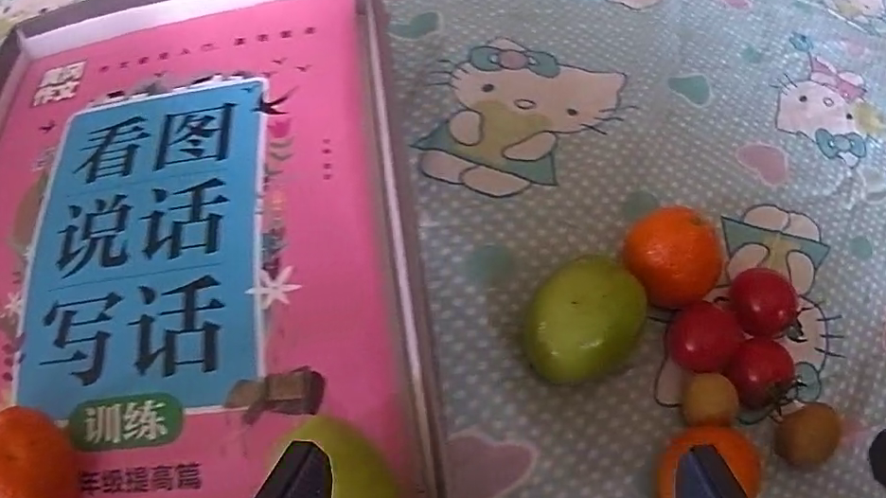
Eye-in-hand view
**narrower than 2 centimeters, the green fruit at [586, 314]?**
no

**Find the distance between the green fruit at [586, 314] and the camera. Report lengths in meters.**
0.203

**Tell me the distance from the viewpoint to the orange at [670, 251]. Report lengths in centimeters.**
22.7

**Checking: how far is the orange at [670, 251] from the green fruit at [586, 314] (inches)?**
2.0

